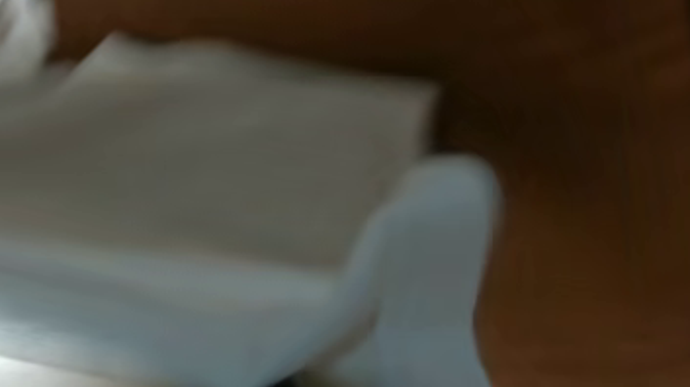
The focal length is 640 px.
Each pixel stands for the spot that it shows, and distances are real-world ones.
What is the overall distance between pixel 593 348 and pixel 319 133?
199 mm

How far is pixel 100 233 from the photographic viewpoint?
36.7cm

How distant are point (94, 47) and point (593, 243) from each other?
0.335 metres

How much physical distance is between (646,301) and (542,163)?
3.78 inches

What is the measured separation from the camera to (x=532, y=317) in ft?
1.278

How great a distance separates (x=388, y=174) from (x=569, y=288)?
122 millimetres

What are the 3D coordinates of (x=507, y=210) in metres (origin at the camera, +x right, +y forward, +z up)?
(0.094, 0.400, -0.010)

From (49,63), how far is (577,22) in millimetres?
344

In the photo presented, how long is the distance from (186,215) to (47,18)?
0.567 feet

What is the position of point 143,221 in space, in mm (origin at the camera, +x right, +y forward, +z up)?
(-123, 374, -18)

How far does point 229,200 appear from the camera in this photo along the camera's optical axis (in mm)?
384

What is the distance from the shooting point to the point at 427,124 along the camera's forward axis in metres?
0.407

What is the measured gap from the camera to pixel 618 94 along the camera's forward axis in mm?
418

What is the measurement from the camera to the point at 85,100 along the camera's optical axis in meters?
0.393

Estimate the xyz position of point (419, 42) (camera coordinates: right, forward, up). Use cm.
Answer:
(4.6, 41.6, 9.7)

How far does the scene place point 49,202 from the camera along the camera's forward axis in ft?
1.215

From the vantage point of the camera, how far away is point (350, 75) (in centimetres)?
41.0

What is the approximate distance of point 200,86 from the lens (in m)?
0.400
